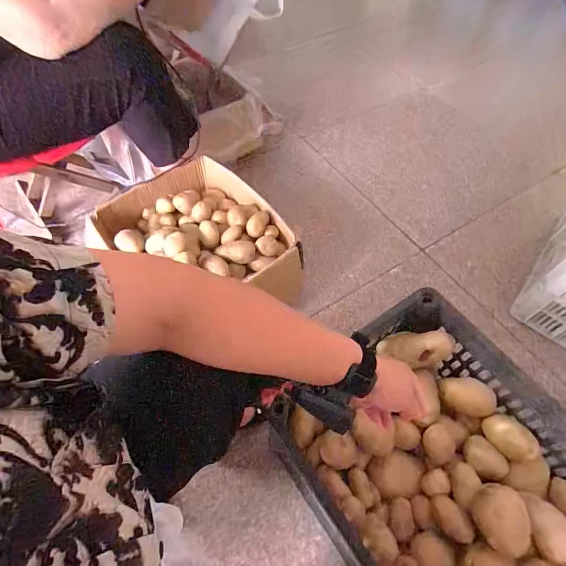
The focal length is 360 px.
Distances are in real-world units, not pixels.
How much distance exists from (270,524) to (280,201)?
0.812m

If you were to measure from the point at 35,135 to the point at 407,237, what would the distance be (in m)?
0.942

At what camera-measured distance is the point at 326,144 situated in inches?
47.93

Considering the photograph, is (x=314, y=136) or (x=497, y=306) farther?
(x=314, y=136)

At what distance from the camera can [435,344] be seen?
0.567 m

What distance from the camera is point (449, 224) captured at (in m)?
1.028

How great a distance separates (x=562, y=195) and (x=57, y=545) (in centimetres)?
130.9

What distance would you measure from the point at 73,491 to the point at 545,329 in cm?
98.3

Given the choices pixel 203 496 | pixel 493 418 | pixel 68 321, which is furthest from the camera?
pixel 203 496

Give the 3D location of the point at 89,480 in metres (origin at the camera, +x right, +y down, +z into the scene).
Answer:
(-0.122, 0.125, 0.225)

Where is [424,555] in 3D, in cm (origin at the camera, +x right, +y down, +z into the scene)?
(19.2, 36.9, 48.2)

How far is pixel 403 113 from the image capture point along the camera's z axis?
1327 millimetres

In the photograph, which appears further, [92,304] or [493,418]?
[493,418]

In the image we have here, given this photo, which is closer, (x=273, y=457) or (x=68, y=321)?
(x=68, y=321)

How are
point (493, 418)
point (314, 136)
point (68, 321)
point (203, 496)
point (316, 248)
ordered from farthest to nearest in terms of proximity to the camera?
point (314, 136) > point (316, 248) > point (203, 496) > point (493, 418) > point (68, 321)

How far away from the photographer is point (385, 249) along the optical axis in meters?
0.997

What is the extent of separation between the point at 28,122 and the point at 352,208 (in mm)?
827

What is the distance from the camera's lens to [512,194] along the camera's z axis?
107.9 cm

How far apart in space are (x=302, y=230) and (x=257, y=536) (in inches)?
29.10

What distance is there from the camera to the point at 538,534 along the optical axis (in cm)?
44.4

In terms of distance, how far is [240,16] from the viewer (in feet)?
2.991

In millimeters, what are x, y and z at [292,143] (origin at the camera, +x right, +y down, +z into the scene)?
(32, -463, 1182)

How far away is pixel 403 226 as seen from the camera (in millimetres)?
1034
